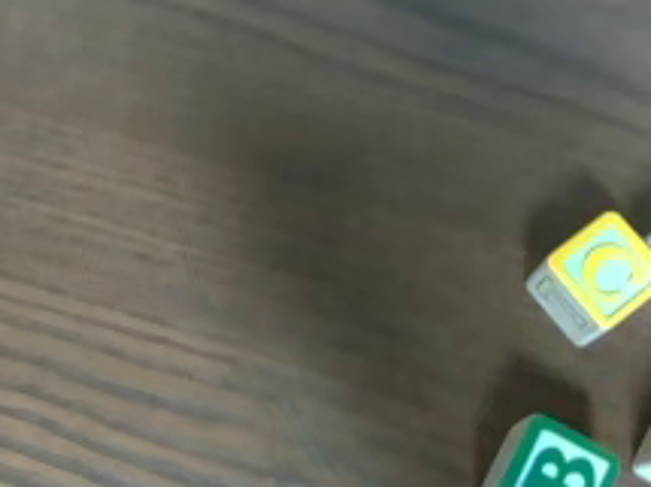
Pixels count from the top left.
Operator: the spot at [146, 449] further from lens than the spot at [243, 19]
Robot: No.
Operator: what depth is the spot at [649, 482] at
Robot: Approximately 32.7 cm.
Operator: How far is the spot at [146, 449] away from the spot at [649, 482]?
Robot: Somewhere around 16.6 cm.
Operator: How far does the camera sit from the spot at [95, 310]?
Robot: It's roughly 33.6 cm from the lens.
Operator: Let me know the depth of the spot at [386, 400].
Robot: The camera is 33.1 cm from the spot at [386, 400].
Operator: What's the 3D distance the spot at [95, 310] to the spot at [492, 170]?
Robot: They're about 14.9 cm apart.
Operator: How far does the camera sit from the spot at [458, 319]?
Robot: Close to 34.1 cm.
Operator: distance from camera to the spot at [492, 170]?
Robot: About 35.9 cm.
